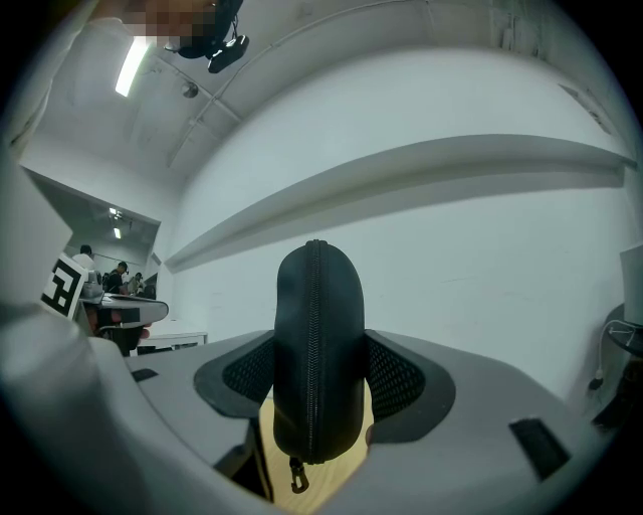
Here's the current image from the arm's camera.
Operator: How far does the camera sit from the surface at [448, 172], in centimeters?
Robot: 46.1
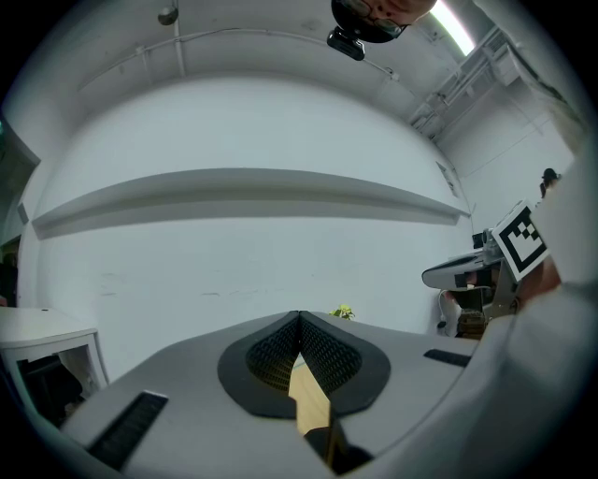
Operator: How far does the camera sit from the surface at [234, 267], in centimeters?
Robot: 58.7
